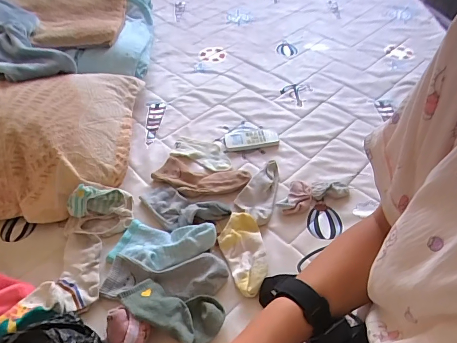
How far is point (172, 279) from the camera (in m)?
0.601
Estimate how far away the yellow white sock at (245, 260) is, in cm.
65.2
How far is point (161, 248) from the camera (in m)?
0.635
